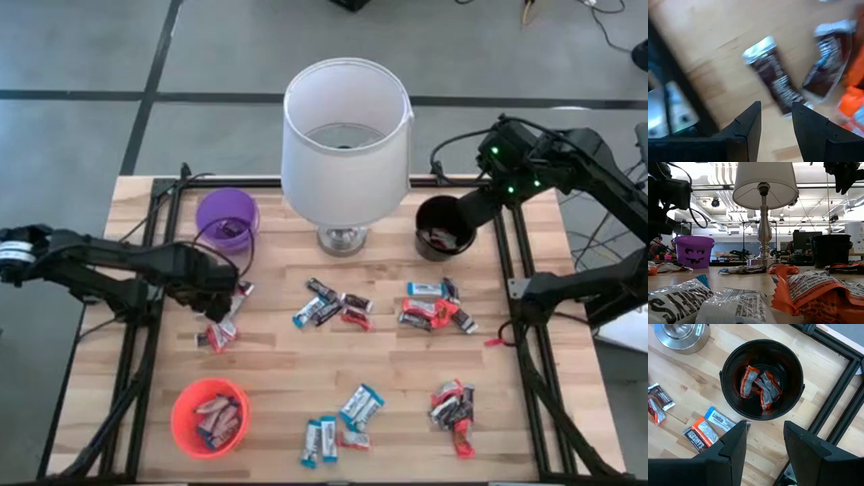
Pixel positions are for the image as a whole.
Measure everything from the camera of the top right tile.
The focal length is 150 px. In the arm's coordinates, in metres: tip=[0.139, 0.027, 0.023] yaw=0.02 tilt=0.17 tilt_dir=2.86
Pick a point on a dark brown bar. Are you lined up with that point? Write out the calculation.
Dark brown bar: at (774, 83)
Going straight down, the gripper lands at: (779, 94)
Offset right in the image ≈ -0.006 m
Offset up in the image ≈ 0.010 m
Image right, in the arm's axes = (cos(yaw), sin(yaw)) = (cos(0.02), sin(0.02)) = (1.000, 0.020)
Image up, in the arm's axes = (-sin(yaw), cos(yaw)) = (-0.020, 1.000)
Move = offset right × image right + offset up × image up = -0.006 × (1.000, 0.020) + 0.010 × (-0.020, 1.000) = (-0.006, 0.010) m
Goal = tip + move = (0.139, 0.027) + (-0.006, 0.010) = (0.133, 0.037) m
Length of the move = √((-0.006)² + 0.010²) = 0.012 m
Lined up (within 0.02 m)? 0.012 < 0.02, so yes
